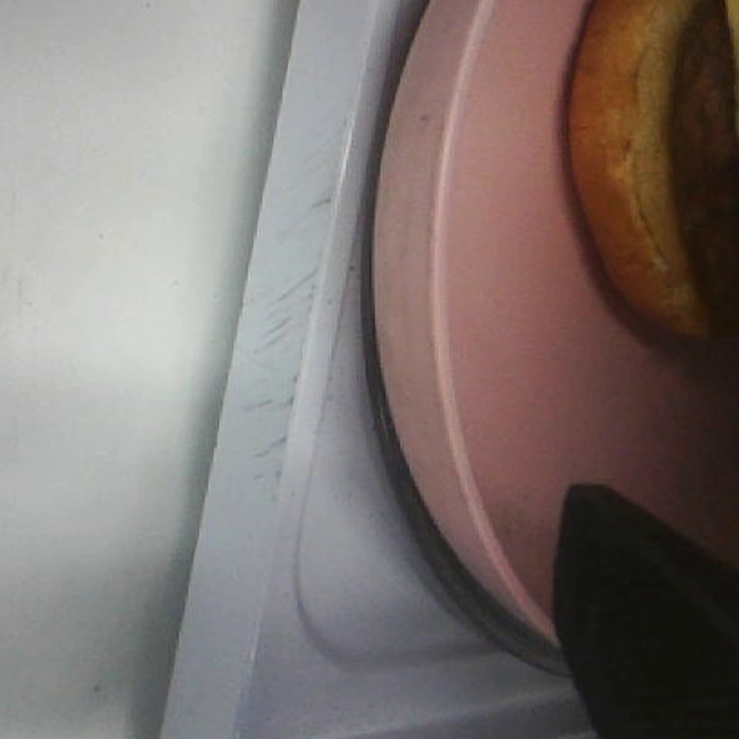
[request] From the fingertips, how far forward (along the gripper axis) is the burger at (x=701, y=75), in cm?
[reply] 9.4
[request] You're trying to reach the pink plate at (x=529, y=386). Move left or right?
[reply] right
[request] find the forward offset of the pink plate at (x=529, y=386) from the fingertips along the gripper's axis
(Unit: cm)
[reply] 10.0
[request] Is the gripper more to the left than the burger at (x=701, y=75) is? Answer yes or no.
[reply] yes
